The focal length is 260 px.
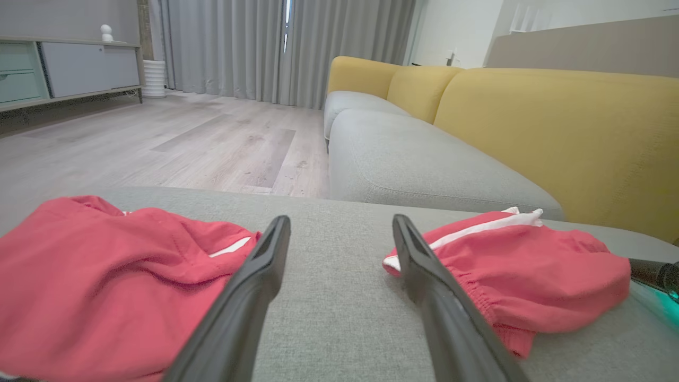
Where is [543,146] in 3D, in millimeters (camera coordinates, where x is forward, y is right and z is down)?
(781, 629, -174)

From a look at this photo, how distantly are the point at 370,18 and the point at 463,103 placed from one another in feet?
8.025

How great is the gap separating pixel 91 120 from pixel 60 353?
2.334 meters

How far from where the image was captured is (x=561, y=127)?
0.732 m

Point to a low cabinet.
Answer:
(69, 69)

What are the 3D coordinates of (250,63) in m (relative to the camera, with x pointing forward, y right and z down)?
(3.148, -1.094, -1.716)

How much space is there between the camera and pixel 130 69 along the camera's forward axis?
82.44 inches

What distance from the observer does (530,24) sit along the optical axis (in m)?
1.488

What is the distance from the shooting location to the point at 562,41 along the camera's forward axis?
1.093m

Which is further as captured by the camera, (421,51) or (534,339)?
(421,51)

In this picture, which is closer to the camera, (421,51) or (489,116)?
(489,116)

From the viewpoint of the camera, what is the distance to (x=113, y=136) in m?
1.504

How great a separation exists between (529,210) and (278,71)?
10.903 feet

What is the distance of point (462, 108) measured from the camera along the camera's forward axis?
4.219 ft

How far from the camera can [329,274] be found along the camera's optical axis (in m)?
0.237

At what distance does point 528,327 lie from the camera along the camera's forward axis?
0.169 m

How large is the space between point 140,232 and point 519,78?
123.6 centimetres

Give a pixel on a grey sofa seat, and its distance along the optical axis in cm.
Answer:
[414, 164], 65.8 cm

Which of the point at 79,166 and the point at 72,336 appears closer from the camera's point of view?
the point at 72,336
